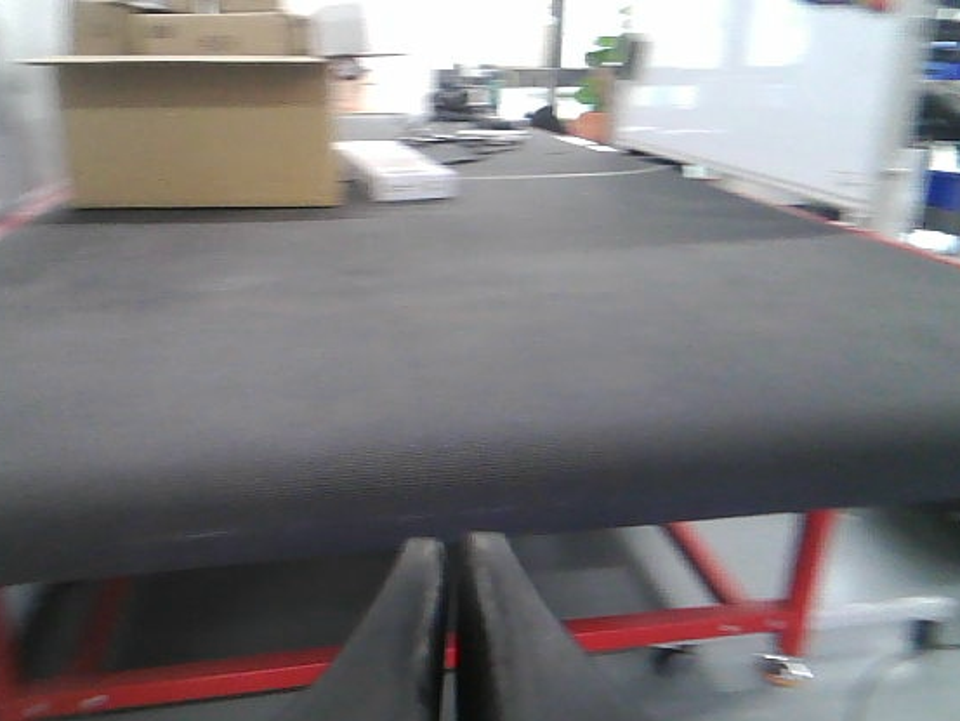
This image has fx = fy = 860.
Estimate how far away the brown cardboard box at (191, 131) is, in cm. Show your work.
Actual size ≈ 42.8 cm
Opposite edges: (65, 131), (330, 131)
Size in pixels = 330 - 65 = 265 px
Depth = focal length × actual size / size in pixels = 860 × 42.8 / 265 = 138.9 cm
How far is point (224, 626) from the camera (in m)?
1.397
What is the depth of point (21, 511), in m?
0.567
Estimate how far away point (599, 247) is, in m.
1.208
